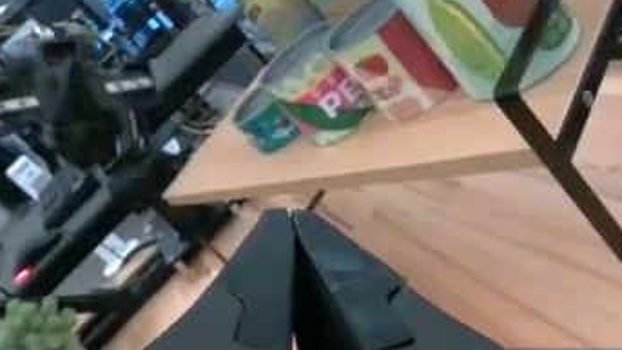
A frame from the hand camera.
I wonder if the spot at pixel 262,289 is further away from the camera than the spot at pixel 0,193.
[1] Yes
[2] No
-> [2] No
I wonder if the spot at pixel 621,336 is further away from the camera than the spot at pixel 434,26.
[1] Yes
[2] No
-> [1] Yes
I wonder if the spot at pixel 604,249 is further away from the camera than the spot at pixel 548,28.
[1] Yes
[2] No
-> [1] Yes
What's the range from the camera to the spot at pixel 349,48?
[1] 32.9 centimeters
[2] 195.0 centimeters
[3] 59.5 centimeters
[4] 107.7 centimeters
-> [1] 32.9 centimeters
Distance from the spot at pixel 0,193 to the spot at pixel 548,28?
[1] 465.9 centimeters
[2] 259.8 centimeters
-> [1] 465.9 centimeters
In three-dimensional space, how far apart are the spot at pixel 262,289 and the spot at pixel 621,336?
[1] 33.7 centimeters
[2] 17.2 centimeters
-> [1] 33.7 centimeters
